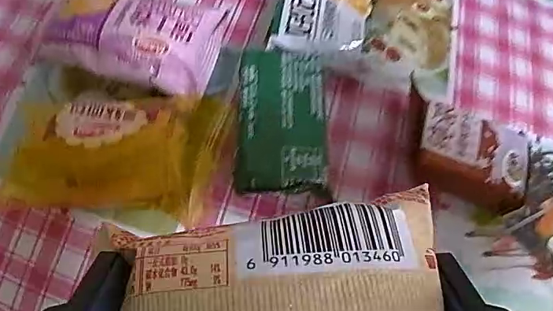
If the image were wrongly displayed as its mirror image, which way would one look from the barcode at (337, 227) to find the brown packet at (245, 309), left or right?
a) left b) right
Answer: b)
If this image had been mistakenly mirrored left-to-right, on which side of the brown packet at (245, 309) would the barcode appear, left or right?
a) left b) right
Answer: a)
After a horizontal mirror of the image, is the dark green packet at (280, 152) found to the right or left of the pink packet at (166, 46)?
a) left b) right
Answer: a)
